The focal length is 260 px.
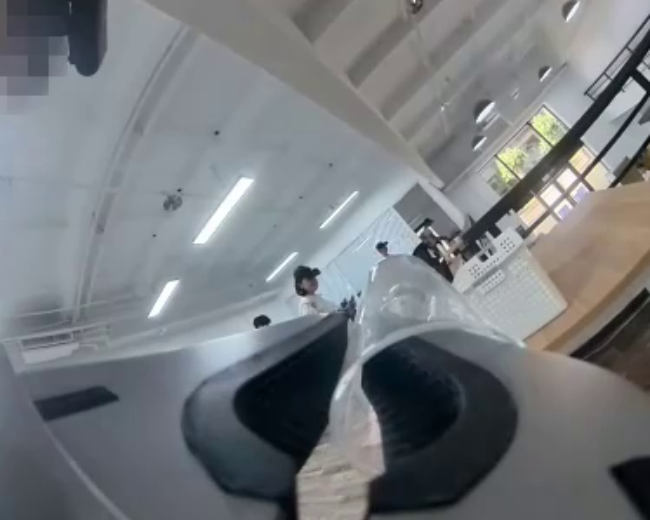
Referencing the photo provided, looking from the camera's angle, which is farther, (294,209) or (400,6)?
(294,209)

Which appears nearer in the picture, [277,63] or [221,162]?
[277,63]

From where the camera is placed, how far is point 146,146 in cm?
244.6

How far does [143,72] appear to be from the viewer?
156.3 cm

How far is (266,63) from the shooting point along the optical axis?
0.949m

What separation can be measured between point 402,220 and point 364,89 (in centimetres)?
322.0

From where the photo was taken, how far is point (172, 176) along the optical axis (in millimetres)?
3066

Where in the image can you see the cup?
(400, 298)

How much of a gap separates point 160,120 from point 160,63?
0.823 m

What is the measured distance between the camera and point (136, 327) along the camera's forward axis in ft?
16.462

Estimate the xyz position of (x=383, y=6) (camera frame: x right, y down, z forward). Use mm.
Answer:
(701, -3229, 2314)

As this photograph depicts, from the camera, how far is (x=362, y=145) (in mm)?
5136

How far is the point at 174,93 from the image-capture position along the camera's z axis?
207.6cm

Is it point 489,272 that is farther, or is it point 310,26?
point 310,26

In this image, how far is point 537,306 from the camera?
21.04 inches

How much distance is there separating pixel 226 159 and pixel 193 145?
59.9cm

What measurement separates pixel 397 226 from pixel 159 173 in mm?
4900

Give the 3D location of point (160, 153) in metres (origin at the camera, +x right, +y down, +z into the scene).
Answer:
(-1.938, -1.111, 2.647)
